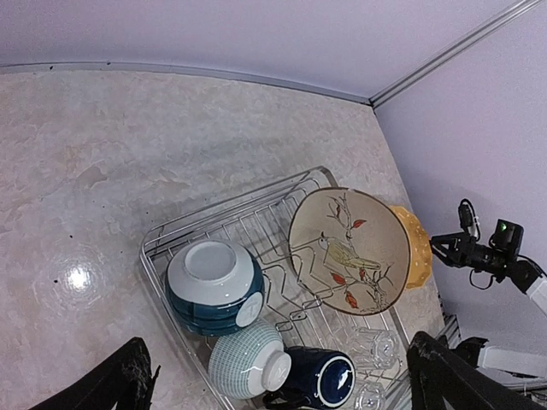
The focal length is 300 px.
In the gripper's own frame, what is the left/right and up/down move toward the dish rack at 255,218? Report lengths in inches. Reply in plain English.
To line the gripper up with the dish rack at 255,218 in its own frame, it should move 1.2 inches to the left and 5.7 inches down.
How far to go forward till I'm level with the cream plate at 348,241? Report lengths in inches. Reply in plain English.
11.7 inches.
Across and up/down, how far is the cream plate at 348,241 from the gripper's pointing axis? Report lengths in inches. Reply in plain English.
It's 4.2 inches to the right and 5.8 inches down.
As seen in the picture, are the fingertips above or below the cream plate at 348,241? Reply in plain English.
The fingertips appear below the cream plate at 348,241 in the picture.
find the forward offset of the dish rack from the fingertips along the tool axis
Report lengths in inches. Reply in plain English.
14.5 inches along the approach axis.
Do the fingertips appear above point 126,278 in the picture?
No.
